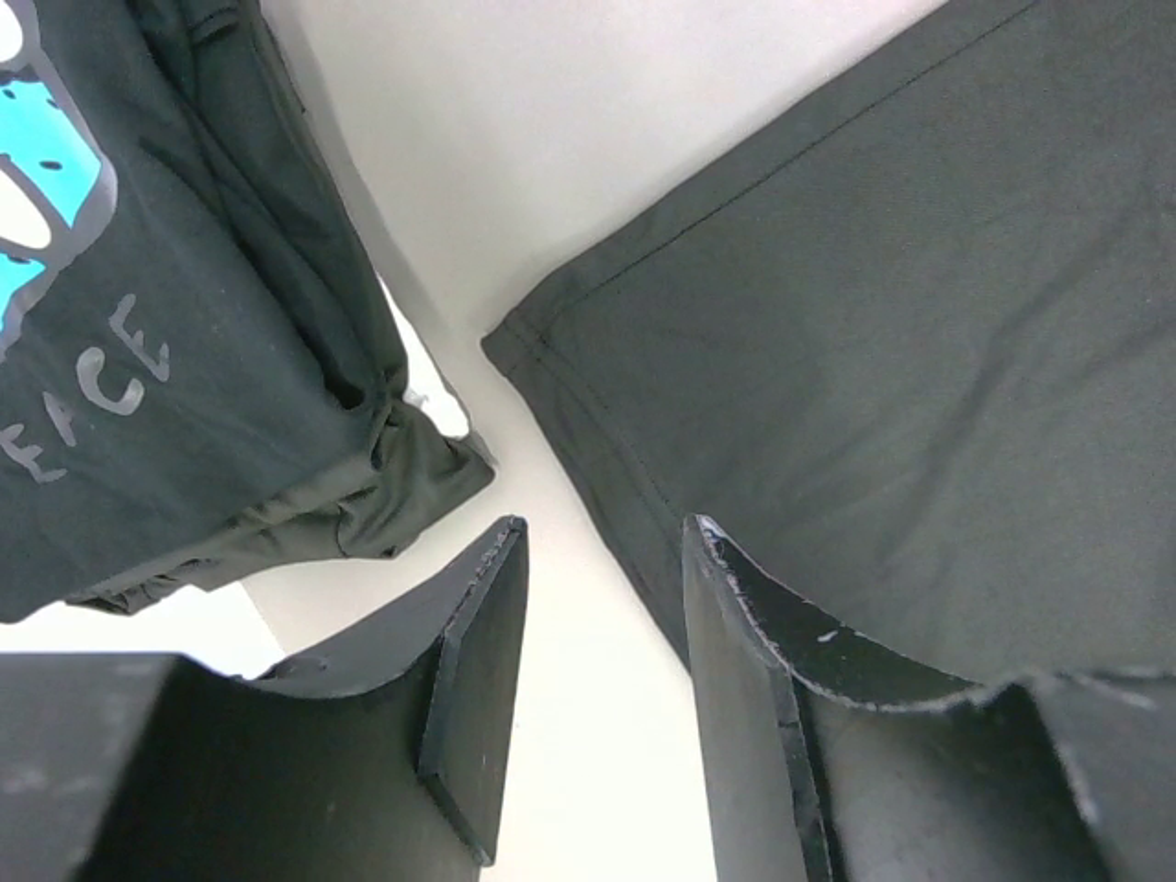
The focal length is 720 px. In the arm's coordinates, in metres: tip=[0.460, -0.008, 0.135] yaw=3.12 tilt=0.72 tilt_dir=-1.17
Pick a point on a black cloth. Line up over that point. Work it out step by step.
Black cloth: at (879, 348)
Where the gripper would land: (711, 429)
Gap right in the picture ≈ 0.053 m
Gap up in the picture ≈ 0.029 m
Picture right, in the arm's axes = (cos(yaw), sin(yaw)) = (cos(3.12), sin(3.12)) = (-1.000, 0.022)
Picture up, in the arm's axes = (-sin(yaw), cos(yaw)) = (-0.022, -1.000)
Move = gap right × picture right + gap up × picture up = 0.053 × (-1.000, 0.022) + 0.029 × (-0.022, -1.000) = (-0.054, -0.028) m
Target = tip + move = (0.460, -0.008) + (-0.054, -0.028) = (0.406, -0.036) m
Distance to move = √((-0.054)² + (-0.028)²) = 0.061 m
Lined up before the move (within 0.02 m)? 0.061 ≥ 0.02, so no
